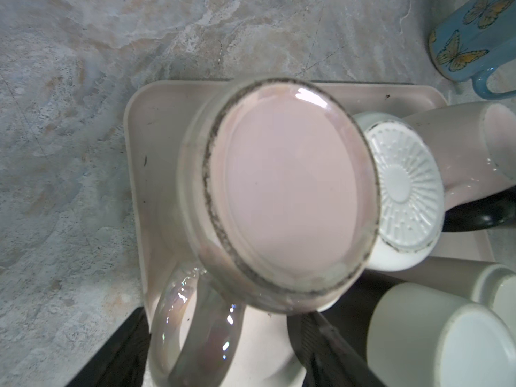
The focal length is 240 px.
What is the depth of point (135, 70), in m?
0.193
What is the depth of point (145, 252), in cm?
16.8
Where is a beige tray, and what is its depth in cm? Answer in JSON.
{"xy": [162, 107], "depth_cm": 19.1}
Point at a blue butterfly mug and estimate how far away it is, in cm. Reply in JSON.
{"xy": [473, 42], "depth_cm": 28.0}
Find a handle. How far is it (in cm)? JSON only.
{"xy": [197, 365], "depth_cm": 8.1}
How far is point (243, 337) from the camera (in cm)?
18.1
